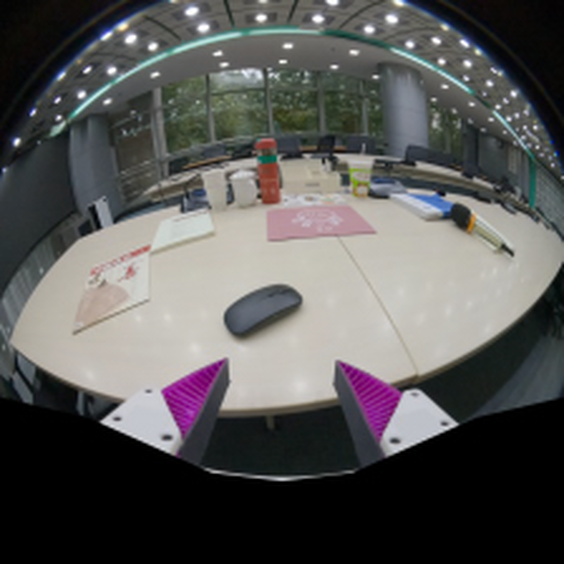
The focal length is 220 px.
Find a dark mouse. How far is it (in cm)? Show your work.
Pixel: (255, 310)
Endpoints: (228, 323), (295, 290)
Size in pixels = sqrt((295 - 228)**2 + (323 - 290)**2) = 75 px
Actual size ~ 10.4 cm
Distance = focal length * actual size / size in pixels = 220 * 10.4 / 75 = 30.5 cm
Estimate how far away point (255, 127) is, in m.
4.287
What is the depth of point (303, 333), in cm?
27.2
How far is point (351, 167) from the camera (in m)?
0.646
